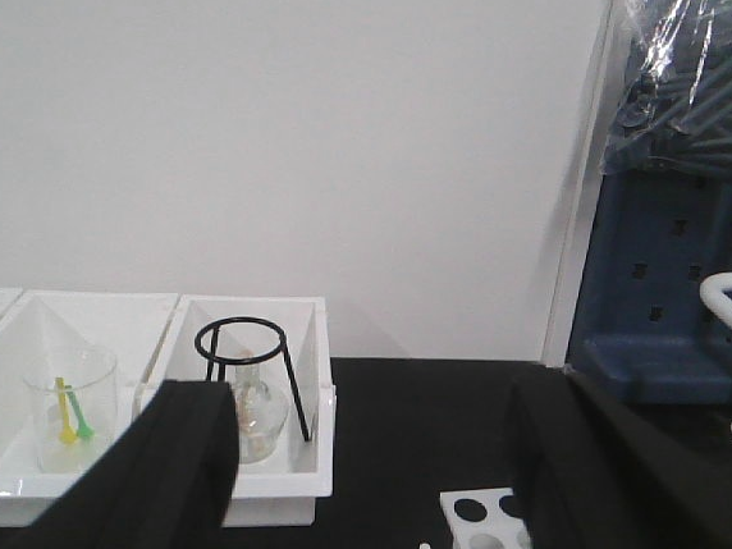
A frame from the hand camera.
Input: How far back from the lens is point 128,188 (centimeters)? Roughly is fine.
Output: 71 cm
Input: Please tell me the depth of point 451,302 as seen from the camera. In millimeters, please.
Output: 797 mm
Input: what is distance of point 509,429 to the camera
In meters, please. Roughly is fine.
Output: 0.11 m
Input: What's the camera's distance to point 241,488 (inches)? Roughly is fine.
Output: 20 in
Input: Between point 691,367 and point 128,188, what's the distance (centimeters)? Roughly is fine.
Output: 68 cm
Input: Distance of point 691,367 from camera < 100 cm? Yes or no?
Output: Yes
